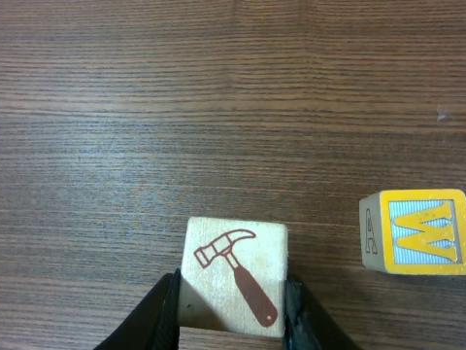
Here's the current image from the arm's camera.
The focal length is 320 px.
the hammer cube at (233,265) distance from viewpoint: 8.8 centimeters.
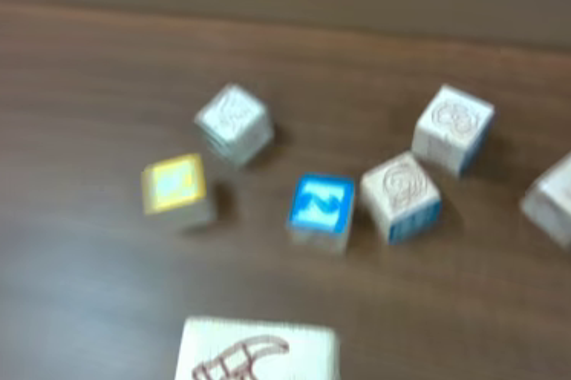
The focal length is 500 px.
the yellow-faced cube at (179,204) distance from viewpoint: 27.9 centimeters.
